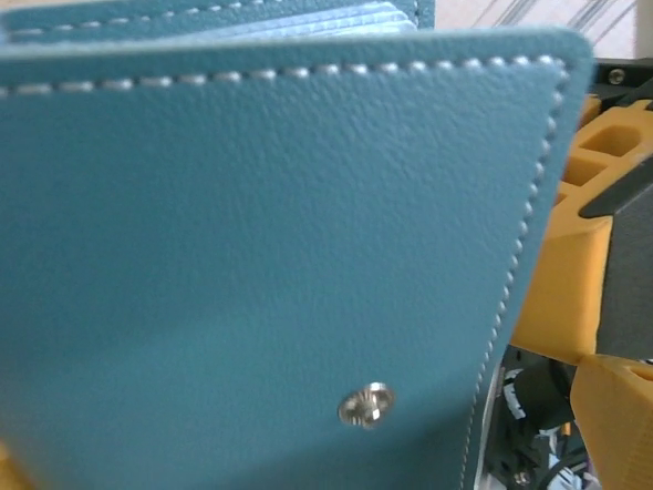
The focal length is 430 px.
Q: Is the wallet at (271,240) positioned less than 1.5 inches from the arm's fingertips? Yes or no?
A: no
